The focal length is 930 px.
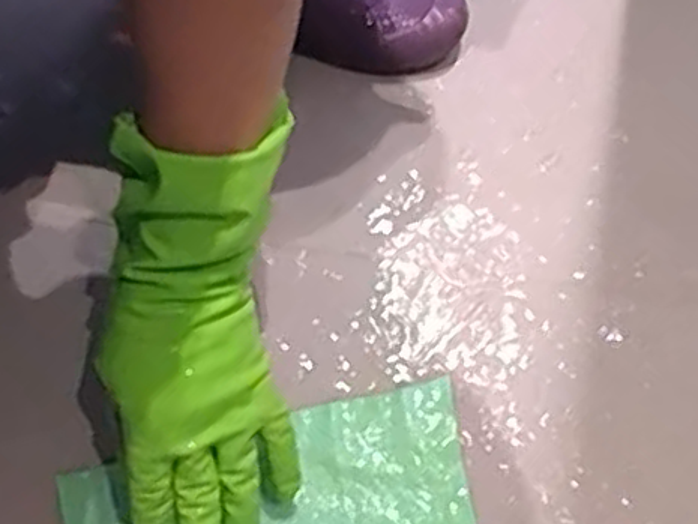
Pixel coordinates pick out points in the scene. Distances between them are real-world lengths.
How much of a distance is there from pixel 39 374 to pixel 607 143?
1.296 ft

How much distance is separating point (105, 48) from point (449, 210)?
0.868 ft

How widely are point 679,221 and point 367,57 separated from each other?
0.792ft

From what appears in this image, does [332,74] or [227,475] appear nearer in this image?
[227,475]

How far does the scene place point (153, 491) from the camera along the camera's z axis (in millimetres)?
481

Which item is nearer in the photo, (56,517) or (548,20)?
(56,517)

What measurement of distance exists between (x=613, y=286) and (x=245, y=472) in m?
0.27

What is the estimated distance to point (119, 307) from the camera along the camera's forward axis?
45.6 cm

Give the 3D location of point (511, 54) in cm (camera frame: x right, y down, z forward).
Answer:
(11.7, -14.9, 65.1)

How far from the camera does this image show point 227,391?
0.47 metres

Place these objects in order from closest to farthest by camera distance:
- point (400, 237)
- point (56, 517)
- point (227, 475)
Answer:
1. point (227, 475)
2. point (56, 517)
3. point (400, 237)

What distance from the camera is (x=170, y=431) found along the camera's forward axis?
0.46 metres

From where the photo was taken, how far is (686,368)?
0.58 m

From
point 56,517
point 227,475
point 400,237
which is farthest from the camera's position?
point 400,237

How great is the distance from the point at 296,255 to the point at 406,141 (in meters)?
0.11

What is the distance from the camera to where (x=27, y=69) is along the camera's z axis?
2.133 feet

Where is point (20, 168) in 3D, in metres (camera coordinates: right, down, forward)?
(-0.216, -0.062, 0.628)

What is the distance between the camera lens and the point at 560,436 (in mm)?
563

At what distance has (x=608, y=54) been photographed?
25.64 inches

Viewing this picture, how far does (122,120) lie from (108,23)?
27.3 centimetres

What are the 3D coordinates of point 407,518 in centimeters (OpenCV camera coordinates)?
(3.4, 14.6, 54.1)

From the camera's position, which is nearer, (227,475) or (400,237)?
(227,475)

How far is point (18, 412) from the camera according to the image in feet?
1.86
